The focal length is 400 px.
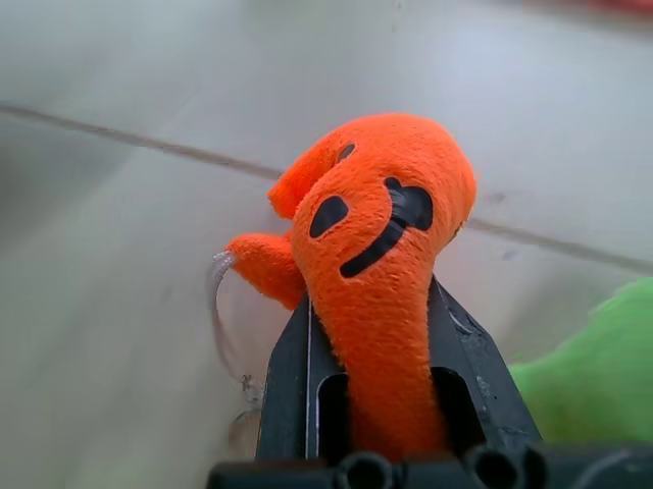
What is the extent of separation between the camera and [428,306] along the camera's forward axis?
0.074 m

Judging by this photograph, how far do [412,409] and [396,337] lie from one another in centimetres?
1.1

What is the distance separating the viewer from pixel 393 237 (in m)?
0.070

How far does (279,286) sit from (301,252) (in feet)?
0.068

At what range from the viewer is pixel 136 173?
0.516 ft

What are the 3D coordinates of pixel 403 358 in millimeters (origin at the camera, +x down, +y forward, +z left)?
(18, 63, -13)

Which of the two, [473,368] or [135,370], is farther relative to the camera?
[135,370]

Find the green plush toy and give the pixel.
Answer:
(592, 377)

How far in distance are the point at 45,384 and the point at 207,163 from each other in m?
0.092

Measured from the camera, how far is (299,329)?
0.235 ft

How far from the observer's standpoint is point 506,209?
14.4 centimetres

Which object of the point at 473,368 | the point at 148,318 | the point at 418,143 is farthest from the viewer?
the point at 148,318

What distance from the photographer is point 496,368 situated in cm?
6.3

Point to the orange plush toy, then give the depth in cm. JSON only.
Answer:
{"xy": [372, 245], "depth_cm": 6.9}

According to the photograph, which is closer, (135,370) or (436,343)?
(436,343)

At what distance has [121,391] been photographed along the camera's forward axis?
0.363ft

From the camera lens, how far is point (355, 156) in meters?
0.087

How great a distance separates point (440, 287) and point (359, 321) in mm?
23

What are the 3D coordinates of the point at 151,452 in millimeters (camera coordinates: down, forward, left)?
(53, 102, 44)
